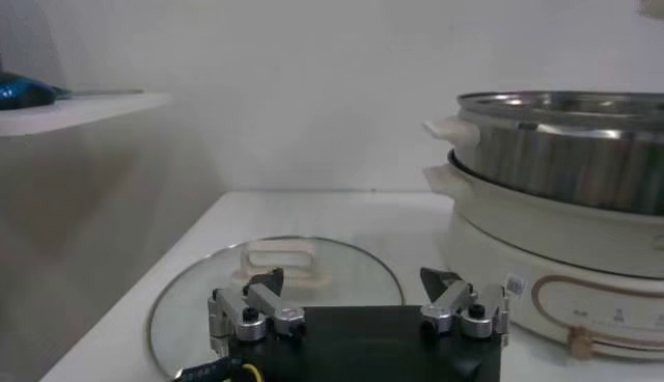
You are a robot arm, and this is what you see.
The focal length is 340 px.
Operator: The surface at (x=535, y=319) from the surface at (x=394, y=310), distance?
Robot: 9.2 inches
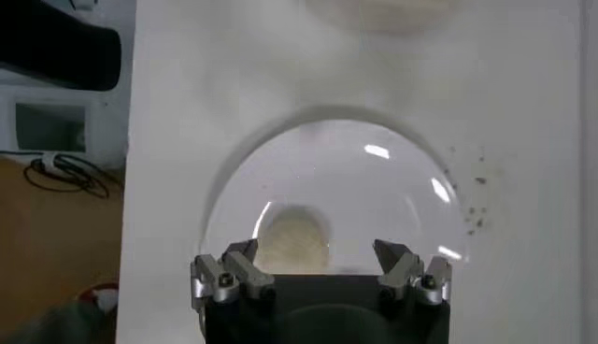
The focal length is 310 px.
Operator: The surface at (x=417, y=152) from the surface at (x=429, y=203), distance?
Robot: 2.5 inches
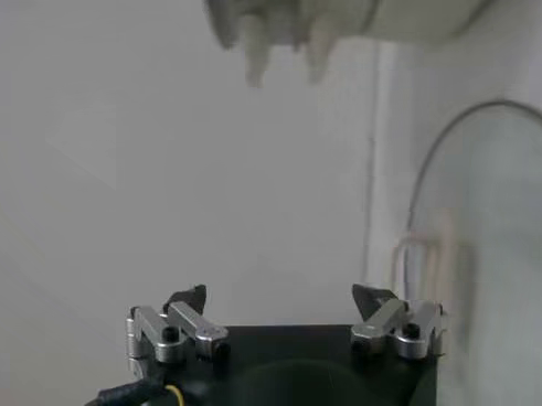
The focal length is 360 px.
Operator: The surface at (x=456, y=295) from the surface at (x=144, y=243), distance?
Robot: 21.1 inches
